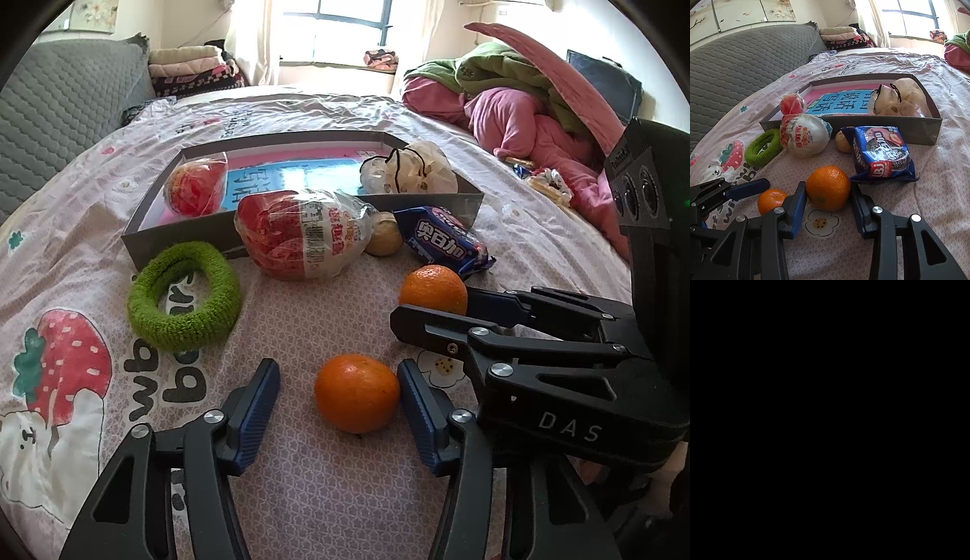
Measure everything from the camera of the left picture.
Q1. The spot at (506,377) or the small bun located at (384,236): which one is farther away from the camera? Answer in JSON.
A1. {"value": "small bun located at (384,236)"}

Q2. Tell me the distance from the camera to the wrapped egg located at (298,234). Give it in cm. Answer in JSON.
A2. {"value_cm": 13.1}

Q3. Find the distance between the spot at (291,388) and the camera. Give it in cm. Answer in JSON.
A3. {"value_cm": 11.8}

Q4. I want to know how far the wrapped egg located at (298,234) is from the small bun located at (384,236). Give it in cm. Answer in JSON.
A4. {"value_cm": 6.5}

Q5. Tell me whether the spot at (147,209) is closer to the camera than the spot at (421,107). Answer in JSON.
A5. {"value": true}

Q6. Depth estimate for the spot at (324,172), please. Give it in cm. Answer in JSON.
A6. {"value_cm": 27.8}

